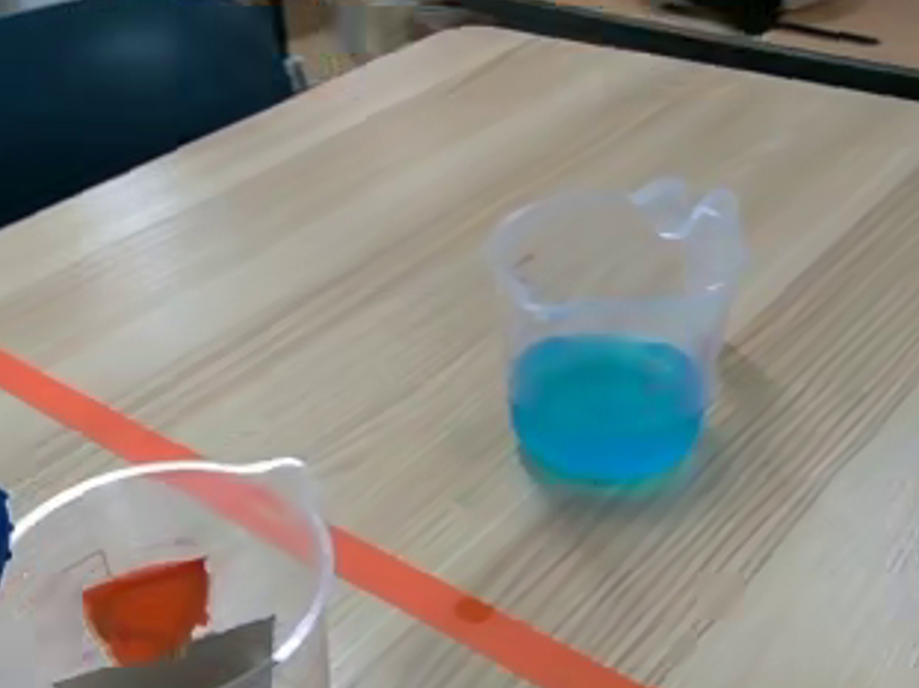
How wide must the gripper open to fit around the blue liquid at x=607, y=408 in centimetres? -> To fit around the blue liquid at x=607, y=408, the fingers should spread 7.2 cm.
